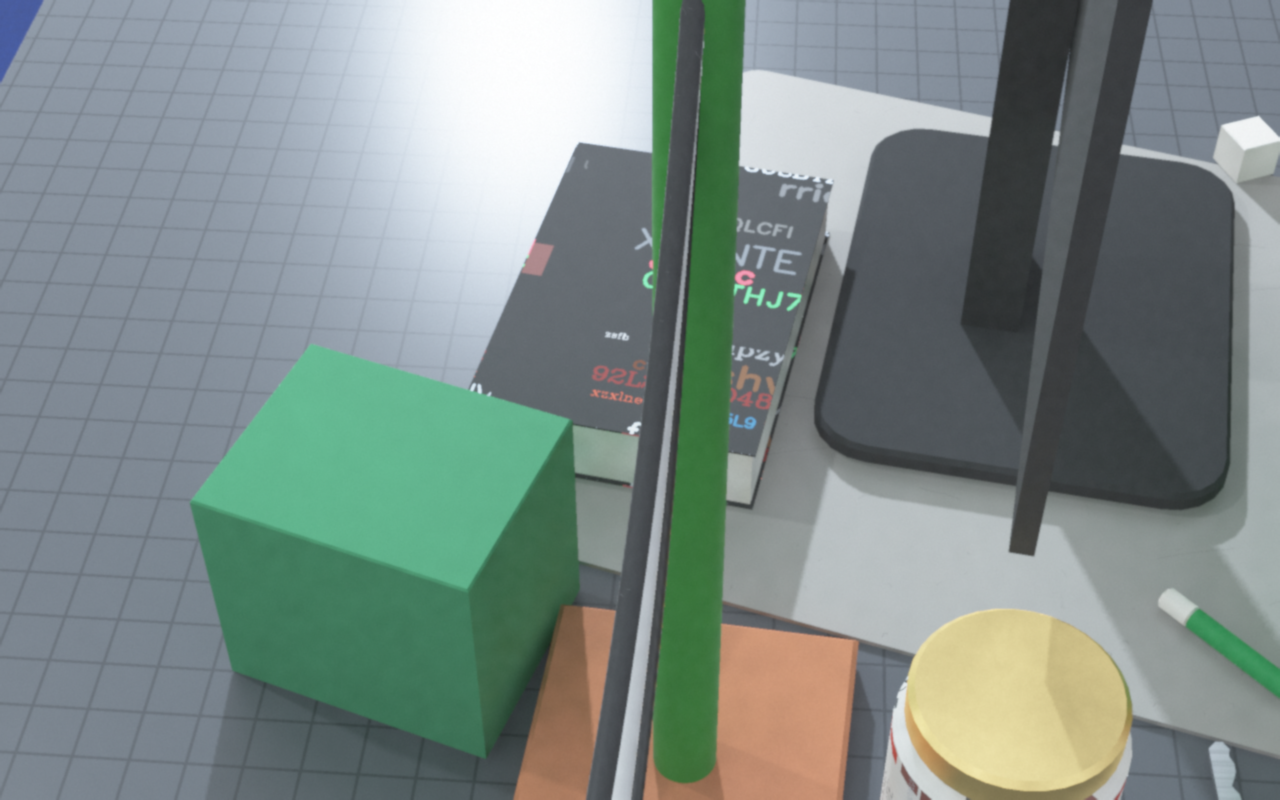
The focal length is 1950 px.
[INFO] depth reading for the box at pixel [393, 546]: 647 millimetres
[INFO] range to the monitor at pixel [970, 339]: 838 millimetres
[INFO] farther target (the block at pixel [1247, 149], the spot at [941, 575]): The block at pixel [1247, 149]
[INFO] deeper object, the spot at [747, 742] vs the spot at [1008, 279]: The spot at [1008, 279]
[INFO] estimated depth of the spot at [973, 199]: 904 millimetres
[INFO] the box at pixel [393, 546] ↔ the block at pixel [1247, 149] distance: 482 millimetres
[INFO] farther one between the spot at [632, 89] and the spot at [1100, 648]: The spot at [632, 89]
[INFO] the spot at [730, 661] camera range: 713 millimetres
